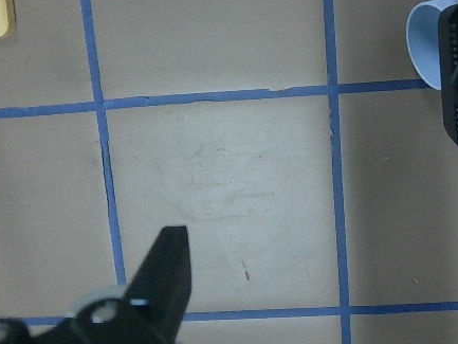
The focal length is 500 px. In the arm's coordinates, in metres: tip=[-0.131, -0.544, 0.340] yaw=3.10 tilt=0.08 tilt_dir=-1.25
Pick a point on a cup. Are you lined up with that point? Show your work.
Cup: pixel (424, 37)
Going straight down, the gripper lands at: (331, 109)
Gap right in the image ≈ 0.084 m
Gap up in the image ≈ 0.069 m
Image right, in the arm's axes = (cos(yaw), sin(yaw)) = (cos(3.10), sin(3.10)) = (-0.999, 0.042)
Image up, in the arm's axes = (-sin(yaw), cos(yaw)) = (-0.042, -0.999)
Move = gap right · image right + gap up · image up = 0.084 · (-0.999, 0.042) + 0.069 · (-0.042, -0.999) = (-0.087, -0.065) m
Target = tip + move = (-0.131, -0.544) + (-0.087, -0.065) = (-0.218, -0.609) m
Distance to move = √((-0.087)² + (-0.065)²) = 0.109 m
Lined up (within 0.02 m)? 0.109 ≥ 0.02, so no
